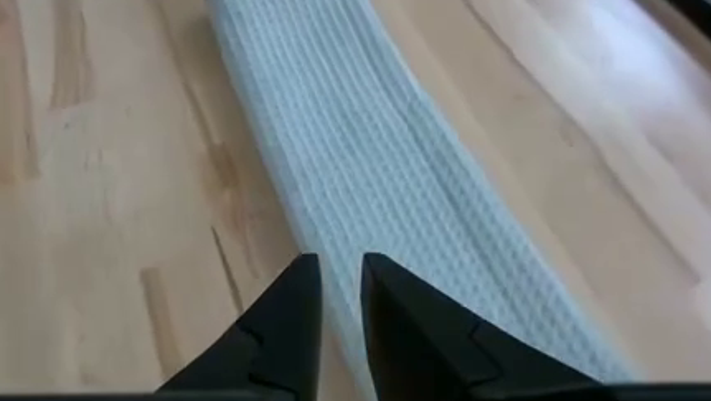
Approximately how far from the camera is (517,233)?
301 mm

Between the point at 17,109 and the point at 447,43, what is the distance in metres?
0.29

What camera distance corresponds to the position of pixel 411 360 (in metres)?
0.08

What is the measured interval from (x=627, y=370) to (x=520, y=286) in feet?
0.20

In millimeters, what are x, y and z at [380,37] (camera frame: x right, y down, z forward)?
(15, -108, 358)

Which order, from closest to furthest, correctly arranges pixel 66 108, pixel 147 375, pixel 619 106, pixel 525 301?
pixel 147 375
pixel 525 301
pixel 66 108
pixel 619 106

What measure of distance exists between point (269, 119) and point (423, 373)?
256 millimetres

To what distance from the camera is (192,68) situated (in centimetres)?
35.0

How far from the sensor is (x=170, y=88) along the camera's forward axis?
34.1cm

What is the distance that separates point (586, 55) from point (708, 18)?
91mm

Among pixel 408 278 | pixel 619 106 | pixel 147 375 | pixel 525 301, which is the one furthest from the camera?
pixel 619 106

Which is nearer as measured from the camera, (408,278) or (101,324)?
(408,278)

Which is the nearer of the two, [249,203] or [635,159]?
[249,203]

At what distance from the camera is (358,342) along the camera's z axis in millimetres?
263

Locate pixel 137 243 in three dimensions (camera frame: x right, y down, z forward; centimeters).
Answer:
(-11.9, 2.3, 28.4)

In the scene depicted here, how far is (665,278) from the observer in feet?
0.98

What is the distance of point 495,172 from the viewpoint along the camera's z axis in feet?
1.07

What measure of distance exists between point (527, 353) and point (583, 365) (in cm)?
22.0

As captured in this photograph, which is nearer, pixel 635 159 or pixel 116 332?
pixel 116 332

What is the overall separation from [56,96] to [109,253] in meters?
0.12

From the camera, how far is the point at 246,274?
0.28 meters

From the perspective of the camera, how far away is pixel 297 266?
97 millimetres

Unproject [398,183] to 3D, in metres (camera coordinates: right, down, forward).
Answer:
(0.023, -0.010, 0.313)
